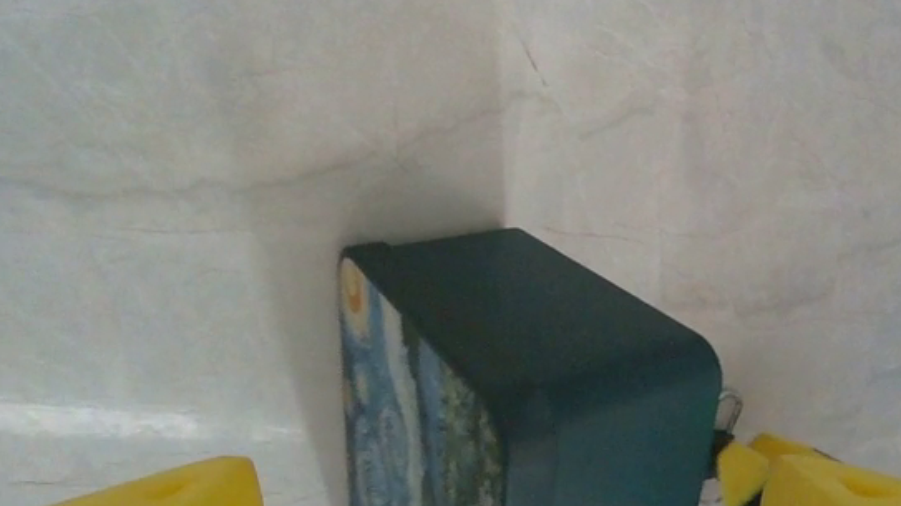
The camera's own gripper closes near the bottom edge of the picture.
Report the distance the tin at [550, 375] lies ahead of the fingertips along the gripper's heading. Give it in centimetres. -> That'd be 6.6 cm.
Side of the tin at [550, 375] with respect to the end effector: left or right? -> Hmm, right.
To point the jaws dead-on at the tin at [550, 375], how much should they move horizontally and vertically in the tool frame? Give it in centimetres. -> You'd move 1.0 cm to the right and 3.0 cm down.
